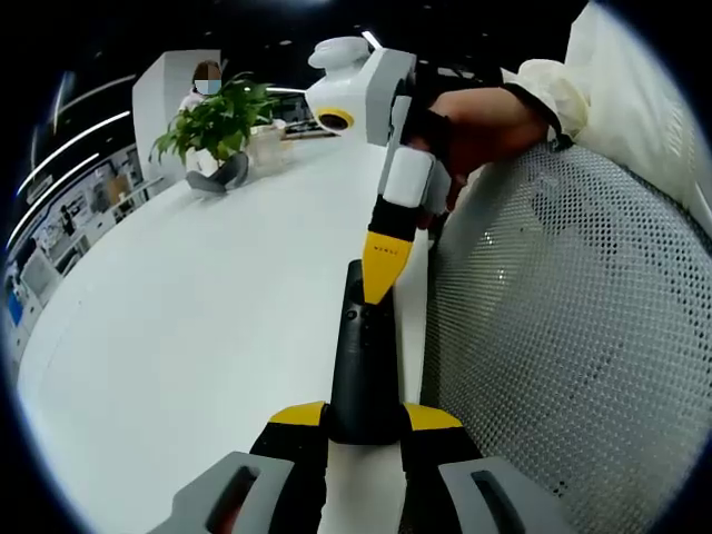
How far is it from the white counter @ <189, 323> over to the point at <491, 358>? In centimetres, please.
Approximately 24.3 cm.
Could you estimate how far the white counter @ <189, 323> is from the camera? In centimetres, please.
Approximately 17.0 cm.
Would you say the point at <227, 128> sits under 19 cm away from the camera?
No.
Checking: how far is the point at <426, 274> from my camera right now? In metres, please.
Approximately 0.211 m.
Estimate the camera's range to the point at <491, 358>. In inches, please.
Approximately 4.8 in.
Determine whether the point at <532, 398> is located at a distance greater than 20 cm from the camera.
No.
